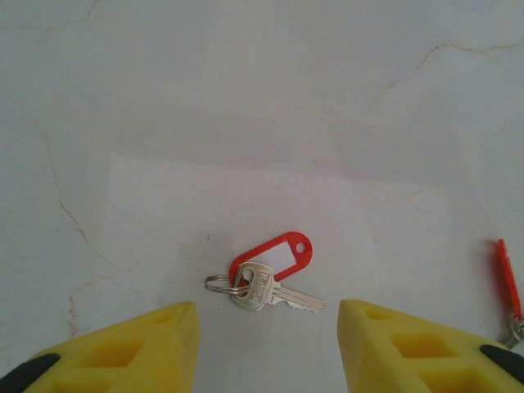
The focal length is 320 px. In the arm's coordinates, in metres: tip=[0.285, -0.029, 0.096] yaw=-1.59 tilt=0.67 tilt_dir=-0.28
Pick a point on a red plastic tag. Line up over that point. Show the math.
Red plastic tag: at (274, 258)
Going straight down, the gripper lands at: (238, 290)
Gap right in the picture ≈ 0.020 m
Gap up in the picture ≈ 0.016 m
Picture right, in the arm's axes = (cos(yaw), sin(yaw)) = (cos(-1.59), sin(-1.59)) = (-0.019, -1.000)
Picture up, in the arm's axes = (-sin(yaw), cos(yaw)) = (1.000, -0.019)
Move = gap right · picture right + gap up · picture up = 0.020 · (-0.019, -1.000) + 0.016 · (1.000, -0.019) = (0.016, -0.020) m
Goal = tip + move = (0.285, -0.029) + (0.016, -0.020) = (0.301, -0.049) m
Length of the move = √(0.016² + (-0.020)²) = 0.026 m
Already lined up (within 0.02 m)? 0.026 ≥ 0.02, so no
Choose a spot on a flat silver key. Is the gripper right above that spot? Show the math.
Flat silver key: at (262, 282)
Going straight down, the gripper lands at: (238, 290)
Gap right in the picture ≈ 0.013 m
Gap up in the picture ≈ 0.003 m
Picture right, in the arm's axes = (cos(yaw), sin(yaw)) = (cos(-1.59), sin(-1.59)) = (-0.019, -1.000)
Picture up, in the arm's axes = (-sin(yaw), cos(yaw)) = (1.000, -0.019)
Move = gap right · picture right + gap up · picture up = 0.013 · (-0.019, -1.000) + 0.003 · (1.000, -0.019) = (0.003, -0.013) m
Goal = tip + move = (0.285, -0.029) + (0.003, -0.013) = (0.288, -0.042) m
Length of the move = √(0.003² + (-0.013)²) = 0.013 m
Lined up (within 0.02 m)? 0.013 < 0.02, so yes
